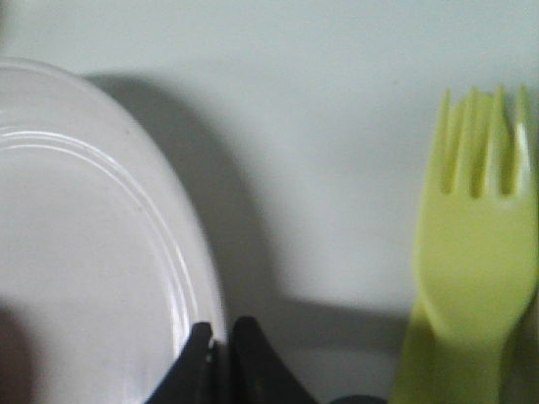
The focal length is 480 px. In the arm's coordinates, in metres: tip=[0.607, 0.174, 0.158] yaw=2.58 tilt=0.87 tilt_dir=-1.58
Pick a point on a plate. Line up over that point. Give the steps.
Plate: at (59, 250)
Where the gripper would land: (249, 358)
Offset right in the picture: about -0.066 m
Offset up in the picture: about 0.039 m
Picture right, in the arm's axes = (cos(yaw), sin(yaw)) = (cos(2.58), sin(2.58)) = (-0.846, 0.533)
Picture up, in the arm's axes = (-sin(yaw), cos(yaw)) = (-0.533, -0.846)
Move = offset right * picture right + offset up * picture up = -0.066 * (-0.846, 0.533) + 0.039 * (-0.533, -0.846) = (0.035, -0.068) m
New position = tip + move = (0.607, 0.174) + (0.035, -0.068) = (0.642, 0.106) m
Distance to move = sqrt(0.035^2 + (-0.068)^2) = 0.076 m
Lined up already (within 0.02 m)? 0.076 >= 0.02, so no
